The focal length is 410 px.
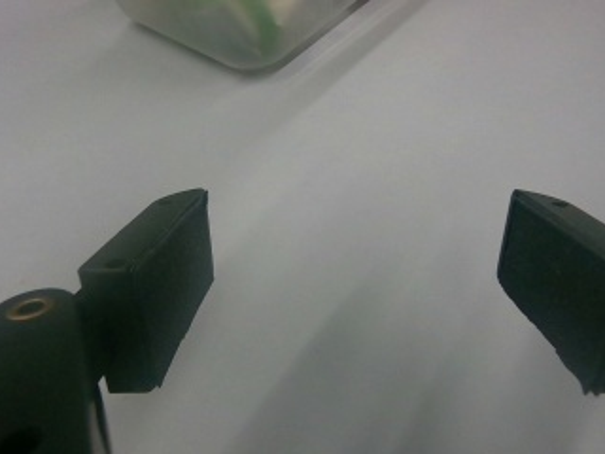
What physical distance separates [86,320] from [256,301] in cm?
7.1

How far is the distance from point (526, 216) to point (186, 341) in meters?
0.107

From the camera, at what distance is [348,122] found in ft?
0.608

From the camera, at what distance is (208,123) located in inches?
7.77

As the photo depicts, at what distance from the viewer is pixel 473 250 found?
139 mm

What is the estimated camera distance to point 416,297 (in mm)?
132

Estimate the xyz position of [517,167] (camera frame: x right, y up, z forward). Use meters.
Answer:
(0.085, 0.024, 0.156)

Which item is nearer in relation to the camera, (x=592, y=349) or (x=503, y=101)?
(x=592, y=349)

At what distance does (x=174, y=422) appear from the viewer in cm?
12.1

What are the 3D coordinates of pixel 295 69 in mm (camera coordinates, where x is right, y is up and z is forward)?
(-3, 82, 213)

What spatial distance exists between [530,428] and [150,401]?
10.9cm

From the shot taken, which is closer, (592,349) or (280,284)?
(592,349)

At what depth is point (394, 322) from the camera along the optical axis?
128mm

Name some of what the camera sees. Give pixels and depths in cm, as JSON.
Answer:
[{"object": "container", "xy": [231, 36], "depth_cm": 19.6}]

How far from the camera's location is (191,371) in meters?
0.129

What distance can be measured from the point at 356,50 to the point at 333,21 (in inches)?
1.09

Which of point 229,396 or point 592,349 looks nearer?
point 592,349

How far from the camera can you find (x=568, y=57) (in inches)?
7.49
